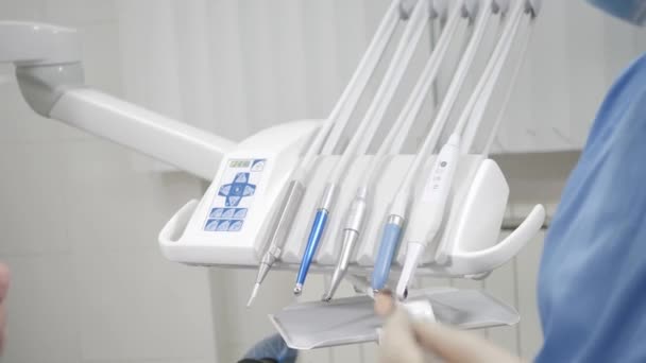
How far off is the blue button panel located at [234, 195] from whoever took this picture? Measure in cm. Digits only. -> 178.4
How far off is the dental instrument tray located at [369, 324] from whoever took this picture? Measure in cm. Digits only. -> 163.4
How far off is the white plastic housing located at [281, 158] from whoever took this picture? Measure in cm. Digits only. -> 181.6
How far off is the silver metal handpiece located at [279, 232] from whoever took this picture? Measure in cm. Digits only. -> 169.7
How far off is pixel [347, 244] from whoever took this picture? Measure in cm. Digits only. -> 163.1
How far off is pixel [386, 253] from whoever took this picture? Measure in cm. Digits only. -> 159.4
